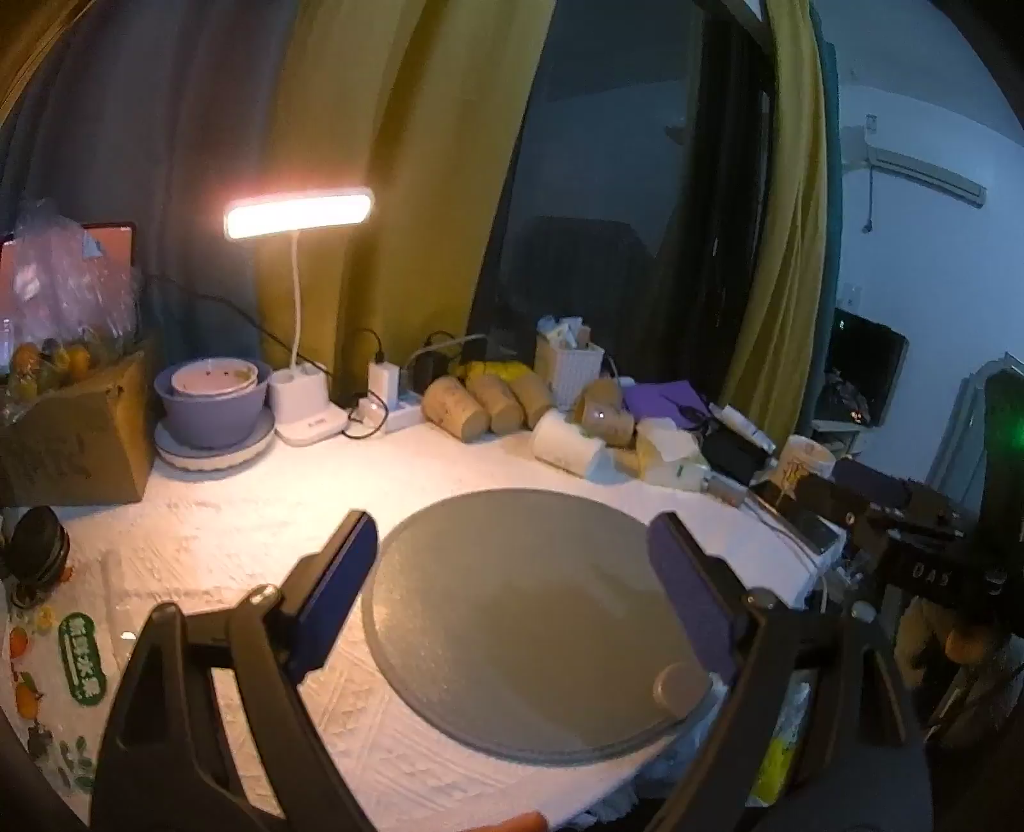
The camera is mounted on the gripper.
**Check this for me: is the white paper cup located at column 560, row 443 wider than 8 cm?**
nope

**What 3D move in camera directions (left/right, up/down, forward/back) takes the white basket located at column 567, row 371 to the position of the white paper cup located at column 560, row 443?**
left 3.4 cm, down 11.3 cm and back 16.5 cm

